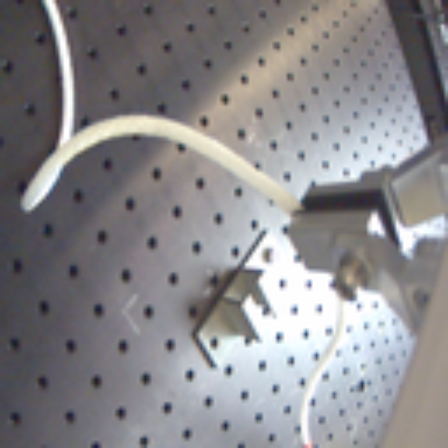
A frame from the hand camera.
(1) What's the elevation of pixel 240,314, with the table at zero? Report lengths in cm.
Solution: About 2.1 cm.
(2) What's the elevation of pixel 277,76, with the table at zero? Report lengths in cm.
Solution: About 0.0 cm.
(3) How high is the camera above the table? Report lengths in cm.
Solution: About 22.7 cm.
